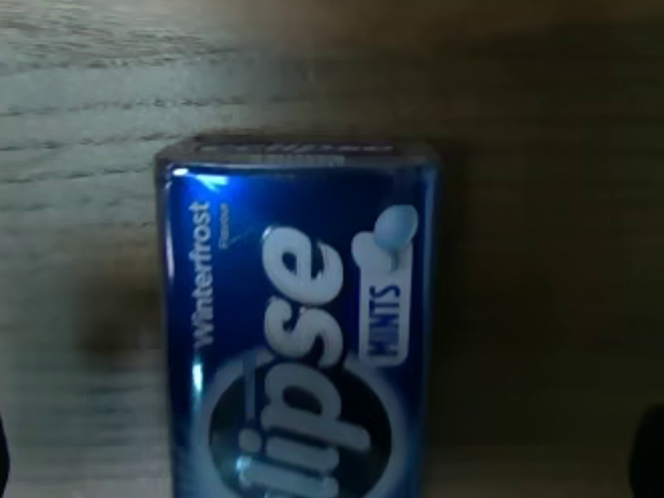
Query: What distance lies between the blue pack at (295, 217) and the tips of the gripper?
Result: The blue pack lies roughly 0.03 m from the fingertips.
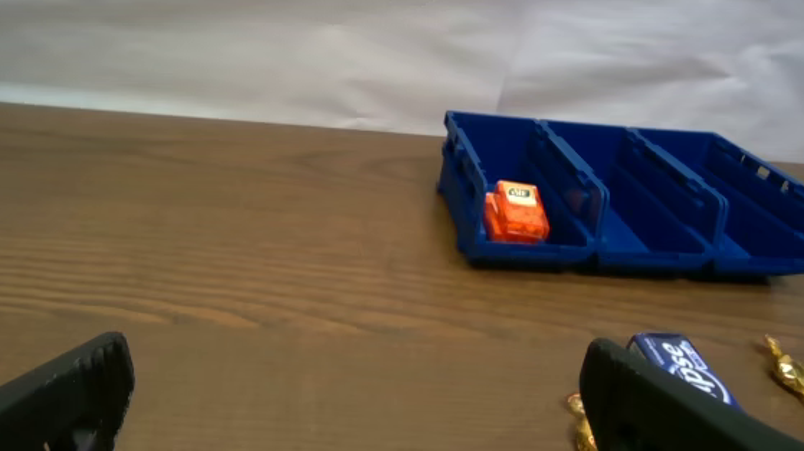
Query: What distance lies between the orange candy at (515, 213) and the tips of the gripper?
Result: The orange candy at (515, 213) lies roughly 0.33 m from the fingertips.
